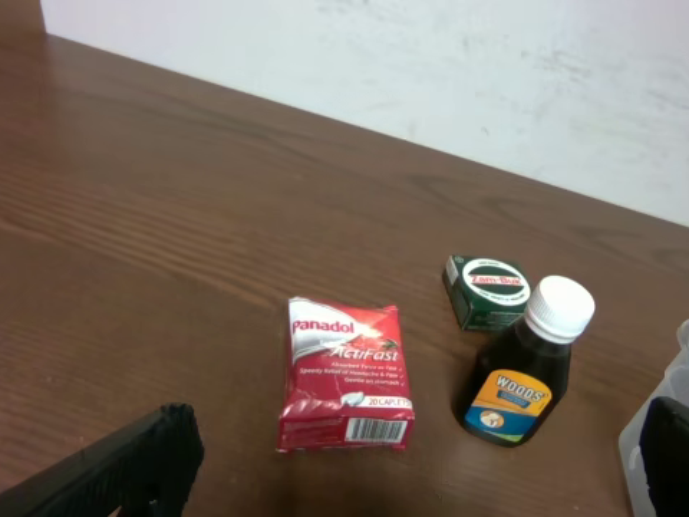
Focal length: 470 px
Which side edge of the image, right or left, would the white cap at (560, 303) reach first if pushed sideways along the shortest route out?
right
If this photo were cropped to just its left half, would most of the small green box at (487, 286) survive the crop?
no
